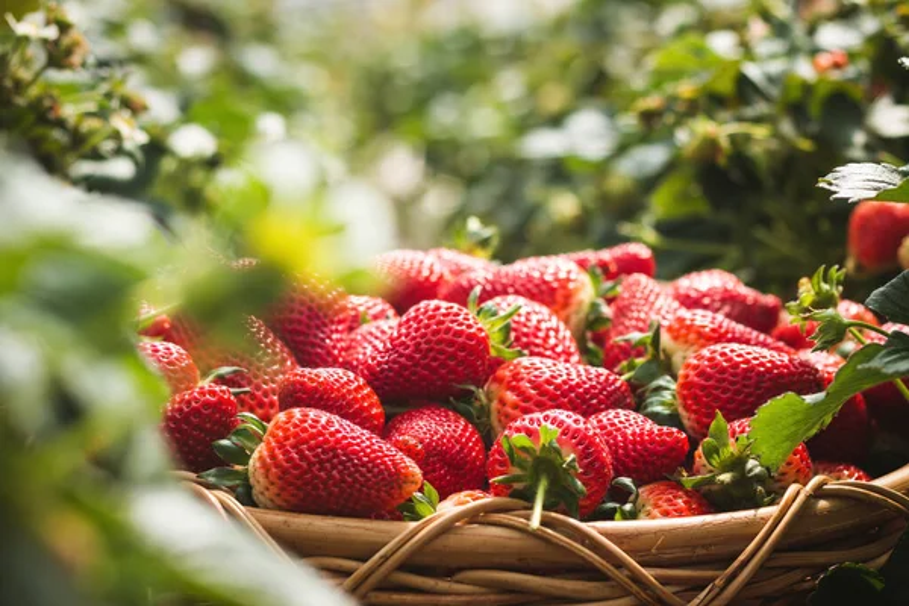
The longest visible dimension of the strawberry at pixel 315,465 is 5.0 centimetres.
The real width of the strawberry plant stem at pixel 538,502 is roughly 0.2 centimetres.
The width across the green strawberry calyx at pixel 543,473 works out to 2.5 centimetres.
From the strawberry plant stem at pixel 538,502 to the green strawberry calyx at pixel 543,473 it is 1.3 centimetres.
